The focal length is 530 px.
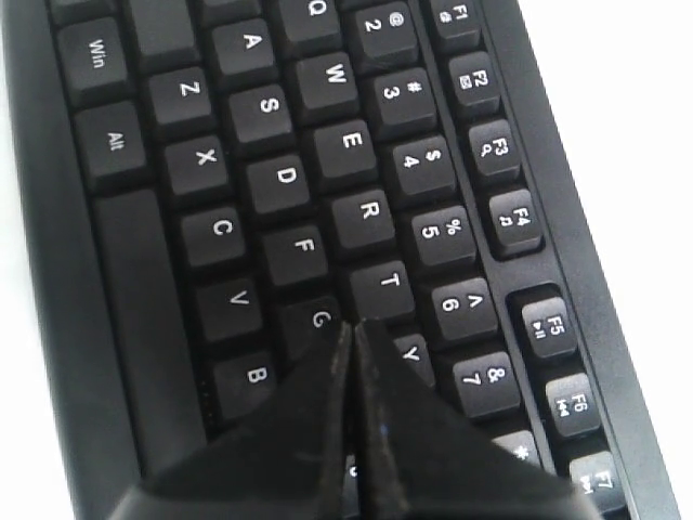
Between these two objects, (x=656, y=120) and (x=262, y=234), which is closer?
(x=262, y=234)

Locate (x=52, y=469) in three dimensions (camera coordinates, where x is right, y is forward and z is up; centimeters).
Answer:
(-7.8, 14.4, -6.2)

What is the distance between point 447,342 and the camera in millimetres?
133

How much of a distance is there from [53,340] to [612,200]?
0.16 m

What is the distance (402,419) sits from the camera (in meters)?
0.07

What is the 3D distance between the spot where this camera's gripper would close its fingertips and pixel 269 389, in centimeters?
2.3

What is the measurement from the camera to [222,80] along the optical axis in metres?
0.14

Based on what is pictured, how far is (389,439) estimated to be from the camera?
68 millimetres

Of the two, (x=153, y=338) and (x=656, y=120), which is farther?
(x=656, y=120)

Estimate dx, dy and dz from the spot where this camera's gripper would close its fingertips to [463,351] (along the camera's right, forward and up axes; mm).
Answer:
(28, 13, 5)

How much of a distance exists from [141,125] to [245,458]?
0.10 metres

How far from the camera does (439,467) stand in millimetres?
60

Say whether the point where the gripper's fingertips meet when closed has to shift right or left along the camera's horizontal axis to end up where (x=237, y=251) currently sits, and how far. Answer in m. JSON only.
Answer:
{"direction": "left", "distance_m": 0.029}

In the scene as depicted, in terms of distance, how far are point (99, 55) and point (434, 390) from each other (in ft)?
0.40

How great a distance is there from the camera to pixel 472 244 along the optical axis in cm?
13.6

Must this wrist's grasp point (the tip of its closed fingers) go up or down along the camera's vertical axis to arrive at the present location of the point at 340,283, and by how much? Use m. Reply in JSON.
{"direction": "up", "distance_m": 0.022}

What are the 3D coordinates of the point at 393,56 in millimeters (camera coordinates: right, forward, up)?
(13, 142, 48)

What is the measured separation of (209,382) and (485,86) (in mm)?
104

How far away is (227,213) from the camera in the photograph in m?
0.14

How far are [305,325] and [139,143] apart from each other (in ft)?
0.21

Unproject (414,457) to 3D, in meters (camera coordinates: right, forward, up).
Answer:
(0.008, 0.063, -0.026)

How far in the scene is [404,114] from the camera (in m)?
0.14

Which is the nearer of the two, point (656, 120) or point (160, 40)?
point (160, 40)

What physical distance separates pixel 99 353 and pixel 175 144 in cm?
5.6

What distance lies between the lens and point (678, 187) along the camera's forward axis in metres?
0.17
